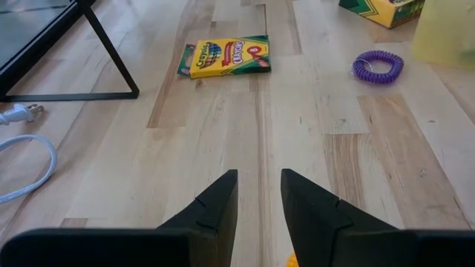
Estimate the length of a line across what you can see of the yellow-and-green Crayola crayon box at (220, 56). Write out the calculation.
True span: about 11.3 cm
Opposite edges: (181, 60), (268, 53)
Span in pixels = sqrt((268 - 181)^2 + (60 - 53)^2) = 87 px
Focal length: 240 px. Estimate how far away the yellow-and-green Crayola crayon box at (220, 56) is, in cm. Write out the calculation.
Distance from the camera = focal length * true span / span in pixels = 240 * 11.3 / 87 = 31.2 cm
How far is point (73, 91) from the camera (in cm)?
31.2
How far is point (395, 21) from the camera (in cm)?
30.8
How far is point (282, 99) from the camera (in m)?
0.256
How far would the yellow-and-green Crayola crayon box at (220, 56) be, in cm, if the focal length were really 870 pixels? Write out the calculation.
Distance from the camera = focal length * true span / span in pixels = 870 * 11.3 / 87 = 113.0 cm
